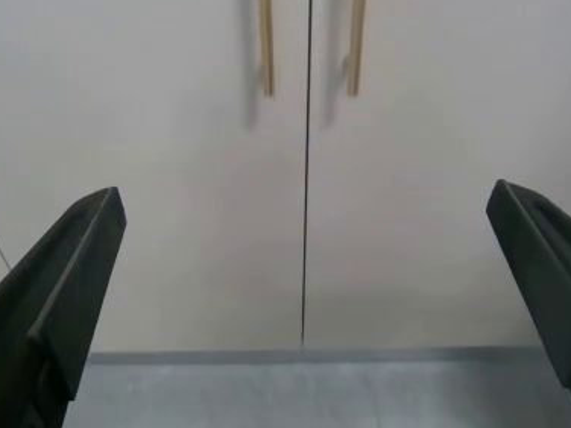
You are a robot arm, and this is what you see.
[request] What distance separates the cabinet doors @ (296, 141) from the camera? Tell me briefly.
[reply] Its depth is about 21.9 in.
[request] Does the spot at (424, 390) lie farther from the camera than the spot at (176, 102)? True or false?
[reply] True.
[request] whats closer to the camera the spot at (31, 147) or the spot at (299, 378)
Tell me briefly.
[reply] That would be the spot at (31, 147).
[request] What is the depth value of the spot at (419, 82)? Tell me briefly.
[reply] Roughly 20.2 in.
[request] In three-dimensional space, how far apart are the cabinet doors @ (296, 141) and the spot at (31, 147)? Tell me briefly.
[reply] 11.8 in or so.
